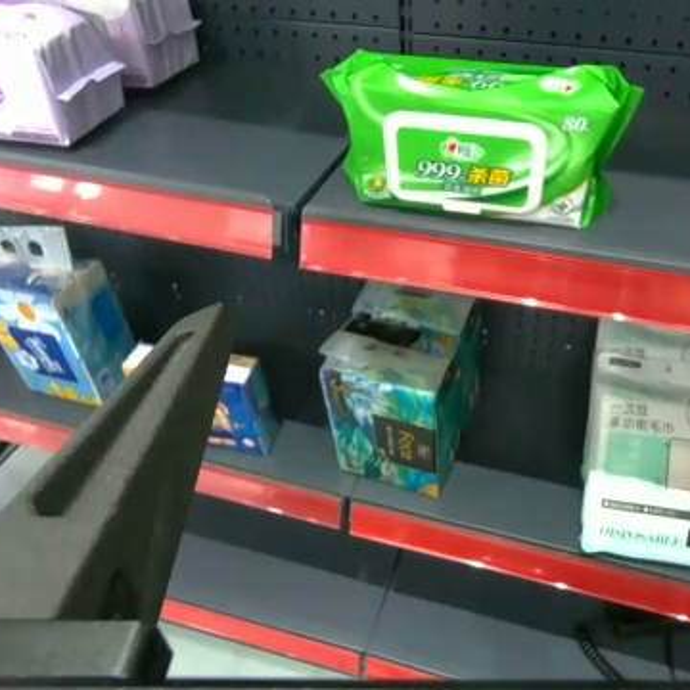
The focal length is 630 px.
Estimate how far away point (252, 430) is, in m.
0.747
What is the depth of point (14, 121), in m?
0.536
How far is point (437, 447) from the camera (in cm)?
68.6
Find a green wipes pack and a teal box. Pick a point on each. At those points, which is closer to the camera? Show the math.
Green wipes pack: at (487, 137), depth: about 42.8 cm
Teal box: at (52, 313), depth: about 72.3 cm
Compare the depths: 42.8 < 72.3
Closer: green wipes pack
